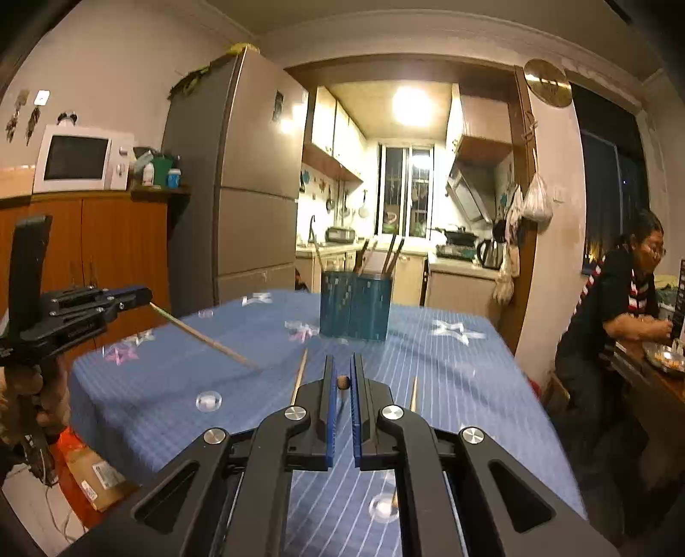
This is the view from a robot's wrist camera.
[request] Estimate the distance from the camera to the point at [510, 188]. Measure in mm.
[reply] 1487
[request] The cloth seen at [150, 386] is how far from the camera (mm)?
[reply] 299
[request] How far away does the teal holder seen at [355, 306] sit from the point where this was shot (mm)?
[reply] 531
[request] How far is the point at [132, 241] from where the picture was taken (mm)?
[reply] 760
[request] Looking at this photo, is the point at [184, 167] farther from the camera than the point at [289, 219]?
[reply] No.
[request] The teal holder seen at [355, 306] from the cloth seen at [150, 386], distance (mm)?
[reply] 406
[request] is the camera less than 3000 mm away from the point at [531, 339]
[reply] Yes.
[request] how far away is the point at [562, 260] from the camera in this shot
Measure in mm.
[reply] 1065
